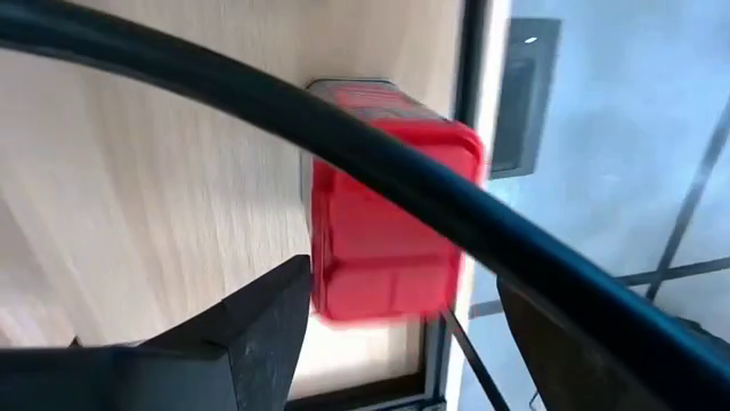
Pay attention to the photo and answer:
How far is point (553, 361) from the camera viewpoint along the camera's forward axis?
7.9 cm

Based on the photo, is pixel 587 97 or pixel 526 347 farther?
pixel 587 97

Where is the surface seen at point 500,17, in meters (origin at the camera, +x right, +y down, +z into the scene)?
(0.063, -0.092, 0.178)

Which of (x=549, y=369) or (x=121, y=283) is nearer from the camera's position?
(x=549, y=369)

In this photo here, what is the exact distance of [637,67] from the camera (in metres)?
1.151

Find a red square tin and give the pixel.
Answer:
(382, 206)

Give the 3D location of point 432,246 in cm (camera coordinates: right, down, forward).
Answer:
(1.6, 0.9, 9.0)

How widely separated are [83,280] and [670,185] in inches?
72.72

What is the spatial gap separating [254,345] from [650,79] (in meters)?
1.520

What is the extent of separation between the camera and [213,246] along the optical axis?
0.592 ft

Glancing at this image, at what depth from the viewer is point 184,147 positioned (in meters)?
0.156

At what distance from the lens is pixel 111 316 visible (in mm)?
186

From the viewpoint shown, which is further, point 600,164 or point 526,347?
point 600,164

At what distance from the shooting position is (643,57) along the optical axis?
1138mm

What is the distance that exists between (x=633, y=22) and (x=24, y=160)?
4.611 ft

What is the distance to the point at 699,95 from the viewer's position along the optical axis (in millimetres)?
1259

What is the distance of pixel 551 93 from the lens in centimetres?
112.5

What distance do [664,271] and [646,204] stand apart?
1.596ft
